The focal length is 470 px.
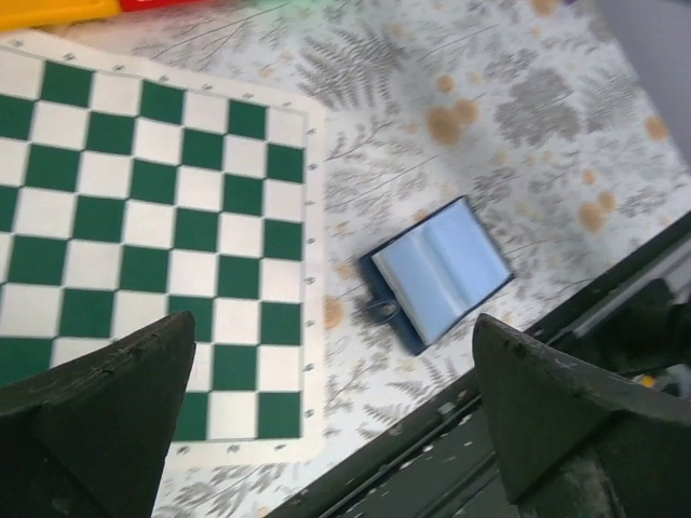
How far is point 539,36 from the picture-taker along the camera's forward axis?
615 millimetres

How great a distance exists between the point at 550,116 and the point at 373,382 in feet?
1.342

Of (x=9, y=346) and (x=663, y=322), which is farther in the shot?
(x=663, y=322)

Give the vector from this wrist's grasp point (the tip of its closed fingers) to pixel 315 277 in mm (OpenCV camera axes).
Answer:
(-22, -4, 263)

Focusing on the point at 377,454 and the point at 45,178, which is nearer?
the point at 45,178

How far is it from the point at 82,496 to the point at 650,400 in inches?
4.05

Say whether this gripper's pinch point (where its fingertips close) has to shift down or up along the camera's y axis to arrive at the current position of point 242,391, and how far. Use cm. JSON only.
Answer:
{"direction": "down", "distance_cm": 8.5}

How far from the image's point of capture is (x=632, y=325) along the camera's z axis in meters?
0.509

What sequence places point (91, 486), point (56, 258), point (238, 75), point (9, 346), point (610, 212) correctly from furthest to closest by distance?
point (610, 212)
point (238, 75)
point (56, 258)
point (9, 346)
point (91, 486)

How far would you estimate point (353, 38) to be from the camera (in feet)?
1.629

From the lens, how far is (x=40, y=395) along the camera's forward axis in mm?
78

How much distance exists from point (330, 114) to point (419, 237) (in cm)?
15.0

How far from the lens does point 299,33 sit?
471 millimetres

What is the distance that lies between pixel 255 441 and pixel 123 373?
289 mm

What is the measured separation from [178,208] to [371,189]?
183mm

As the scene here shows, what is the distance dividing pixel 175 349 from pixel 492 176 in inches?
18.23

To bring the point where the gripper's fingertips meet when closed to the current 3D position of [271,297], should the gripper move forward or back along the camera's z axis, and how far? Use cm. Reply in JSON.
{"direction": "forward", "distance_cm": 24.3}

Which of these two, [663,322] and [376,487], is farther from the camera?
[663,322]

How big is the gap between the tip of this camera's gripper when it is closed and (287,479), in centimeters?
26.8

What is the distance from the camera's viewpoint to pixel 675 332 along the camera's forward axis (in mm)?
453

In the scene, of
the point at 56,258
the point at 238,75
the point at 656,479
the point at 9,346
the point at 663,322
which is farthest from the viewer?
the point at 663,322

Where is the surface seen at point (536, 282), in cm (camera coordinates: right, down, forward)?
(20.8, 2.5, 51.0)

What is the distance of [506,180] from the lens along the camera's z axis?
0.530m

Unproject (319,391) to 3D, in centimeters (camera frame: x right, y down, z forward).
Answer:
(-2.2, 11.1, 38.9)

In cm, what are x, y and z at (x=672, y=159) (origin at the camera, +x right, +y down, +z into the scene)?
(46.1, -14.1, 65.9)

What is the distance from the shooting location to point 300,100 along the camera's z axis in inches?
17.79

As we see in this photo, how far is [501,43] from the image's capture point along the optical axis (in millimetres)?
584
